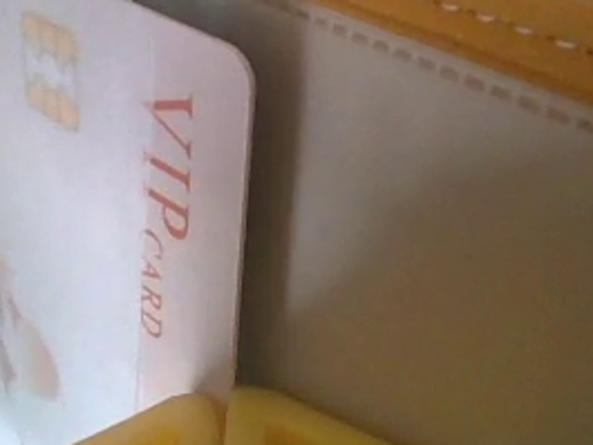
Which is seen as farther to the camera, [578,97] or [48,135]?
[48,135]

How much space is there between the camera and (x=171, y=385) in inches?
3.75

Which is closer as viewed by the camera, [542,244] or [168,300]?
[542,244]

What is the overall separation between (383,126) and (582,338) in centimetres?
2.2

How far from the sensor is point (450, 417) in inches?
3.09

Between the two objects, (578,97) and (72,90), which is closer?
(578,97)

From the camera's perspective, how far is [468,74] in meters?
0.066

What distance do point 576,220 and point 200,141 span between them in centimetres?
3.2

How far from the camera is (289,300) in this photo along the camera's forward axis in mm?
85

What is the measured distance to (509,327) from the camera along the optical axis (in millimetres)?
72

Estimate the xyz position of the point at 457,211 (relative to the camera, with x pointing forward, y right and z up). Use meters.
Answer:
(0.071, 0.012, 0.001)

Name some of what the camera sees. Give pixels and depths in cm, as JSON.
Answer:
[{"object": "white VIP card", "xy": [68, 220], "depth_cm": 9.6}]

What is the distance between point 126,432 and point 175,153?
0.085 feet

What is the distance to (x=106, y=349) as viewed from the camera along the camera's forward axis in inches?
3.98

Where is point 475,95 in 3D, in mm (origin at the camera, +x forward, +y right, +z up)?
(67, 13, 10)

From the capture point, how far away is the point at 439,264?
0.241 ft

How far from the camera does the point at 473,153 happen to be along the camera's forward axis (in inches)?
2.68
